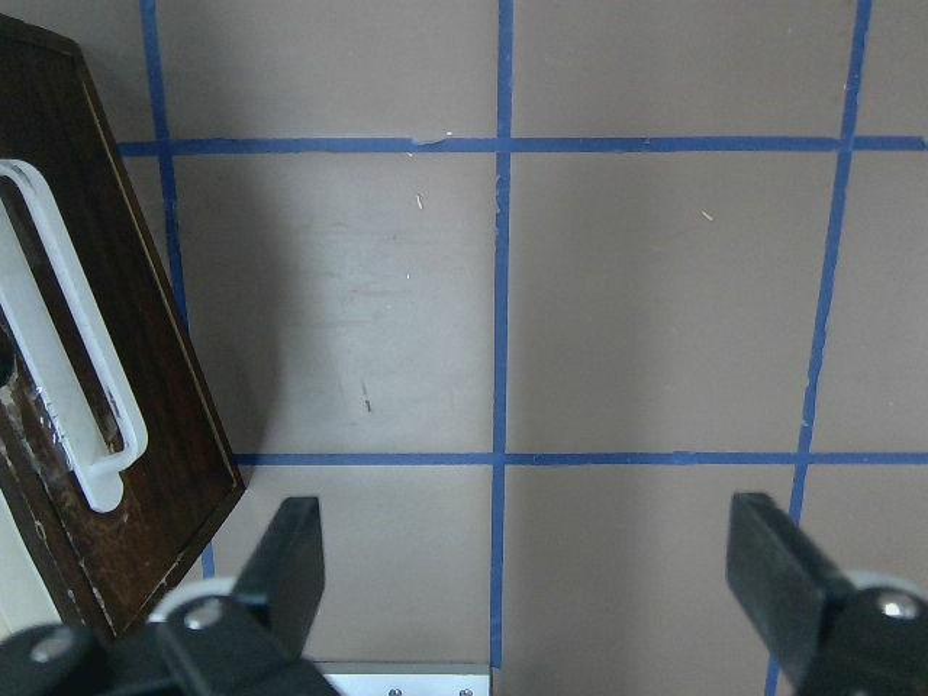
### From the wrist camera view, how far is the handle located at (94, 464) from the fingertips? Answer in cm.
28.5 cm.

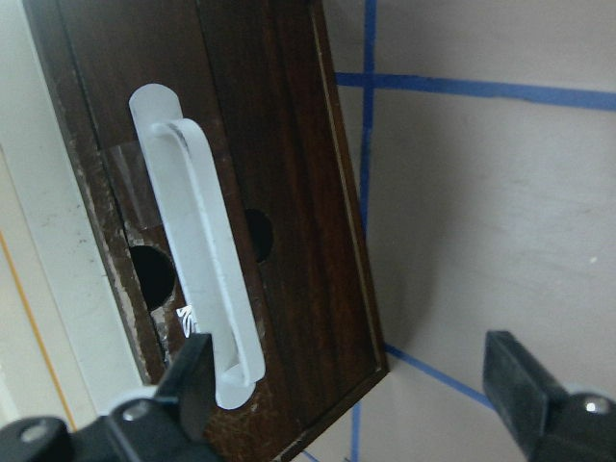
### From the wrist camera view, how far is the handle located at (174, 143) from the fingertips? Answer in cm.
14.8 cm.

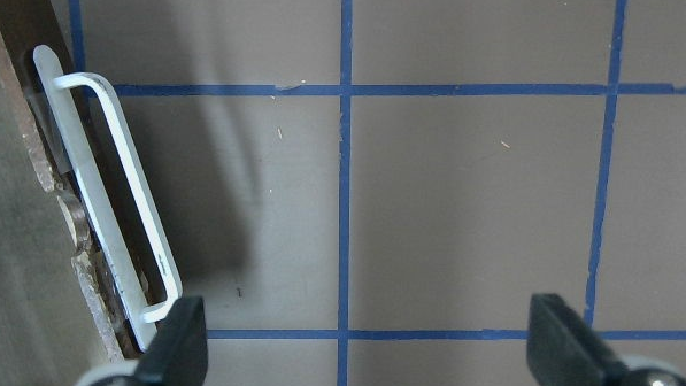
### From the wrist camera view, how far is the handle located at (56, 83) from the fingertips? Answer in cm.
25.7 cm.

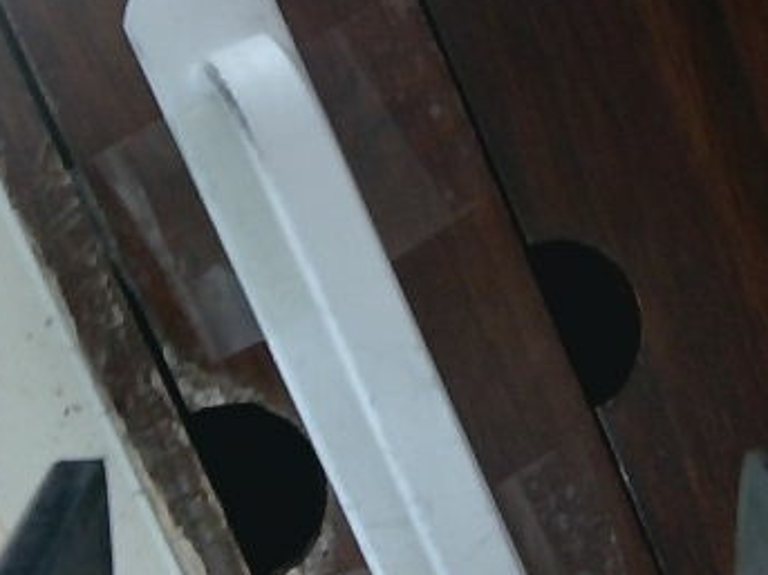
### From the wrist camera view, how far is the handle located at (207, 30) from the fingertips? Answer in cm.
9.3 cm.

